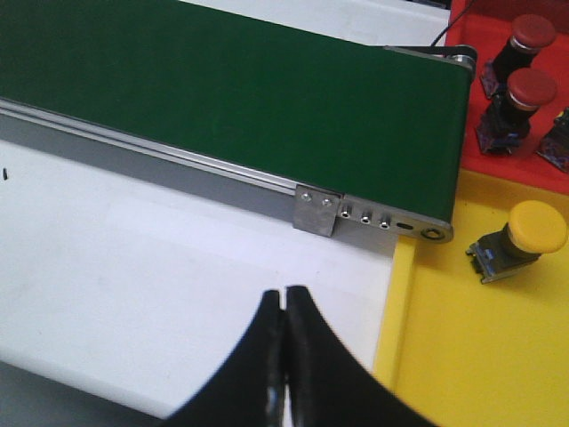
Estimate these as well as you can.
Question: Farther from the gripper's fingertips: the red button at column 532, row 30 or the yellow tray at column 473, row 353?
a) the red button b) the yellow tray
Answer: a

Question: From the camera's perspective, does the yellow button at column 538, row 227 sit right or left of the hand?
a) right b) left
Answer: a

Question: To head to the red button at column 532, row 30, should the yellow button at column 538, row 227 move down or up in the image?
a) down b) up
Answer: b

